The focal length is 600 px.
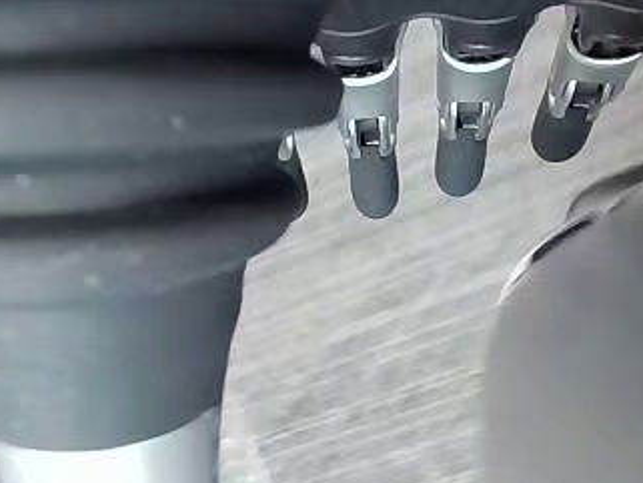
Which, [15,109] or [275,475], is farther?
[275,475]

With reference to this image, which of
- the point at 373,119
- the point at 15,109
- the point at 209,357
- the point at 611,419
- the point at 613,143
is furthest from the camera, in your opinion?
the point at 613,143

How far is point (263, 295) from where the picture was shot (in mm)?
687

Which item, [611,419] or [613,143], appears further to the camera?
[613,143]

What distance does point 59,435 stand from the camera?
2.55 inches

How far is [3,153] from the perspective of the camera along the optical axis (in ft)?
0.157

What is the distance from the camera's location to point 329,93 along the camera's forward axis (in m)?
0.065

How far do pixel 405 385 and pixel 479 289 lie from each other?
13.5cm

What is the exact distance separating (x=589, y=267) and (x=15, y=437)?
0.526 feet

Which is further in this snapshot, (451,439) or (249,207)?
(451,439)

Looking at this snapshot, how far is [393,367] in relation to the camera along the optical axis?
67.0 cm

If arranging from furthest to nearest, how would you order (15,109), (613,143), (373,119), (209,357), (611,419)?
(613,143)
(373,119)
(611,419)
(209,357)
(15,109)

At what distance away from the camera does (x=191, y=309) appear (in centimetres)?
6.5

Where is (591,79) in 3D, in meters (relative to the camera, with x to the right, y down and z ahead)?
(0.069, -0.040, 0.165)

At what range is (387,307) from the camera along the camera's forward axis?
66.5cm

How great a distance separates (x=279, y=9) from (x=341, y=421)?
67.0cm

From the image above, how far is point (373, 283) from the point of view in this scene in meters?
0.666

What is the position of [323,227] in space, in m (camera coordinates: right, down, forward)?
(0.003, -0.013, 0.669)

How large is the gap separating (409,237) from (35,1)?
0.621 m

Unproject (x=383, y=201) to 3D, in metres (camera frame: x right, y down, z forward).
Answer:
(0.024, -0.015, 0.243)

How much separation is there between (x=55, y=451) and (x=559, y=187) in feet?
2.046

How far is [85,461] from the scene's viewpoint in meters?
0.070

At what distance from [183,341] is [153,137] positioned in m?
0.024
